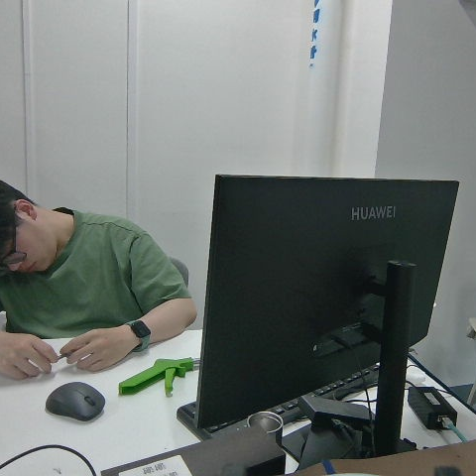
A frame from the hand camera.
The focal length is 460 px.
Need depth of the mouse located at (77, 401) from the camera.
roughly 79.2 centimeters
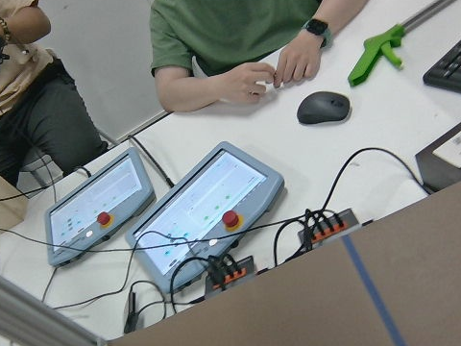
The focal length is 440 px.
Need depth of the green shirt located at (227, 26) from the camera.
roughly 117.6 centimeters
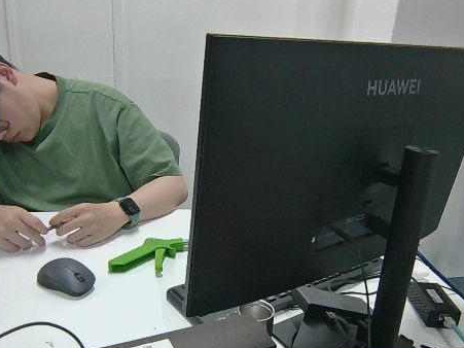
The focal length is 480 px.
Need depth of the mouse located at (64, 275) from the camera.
roughly 81.5 centimeters
